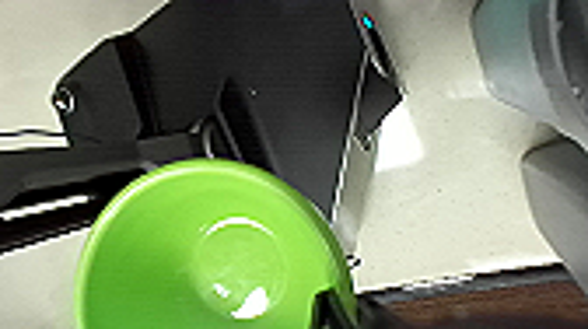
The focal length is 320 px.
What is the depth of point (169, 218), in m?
0.17
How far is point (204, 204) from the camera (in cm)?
17.8
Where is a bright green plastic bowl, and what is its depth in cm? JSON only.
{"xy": [211, 253], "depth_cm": 18.3}
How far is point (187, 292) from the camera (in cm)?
17.8
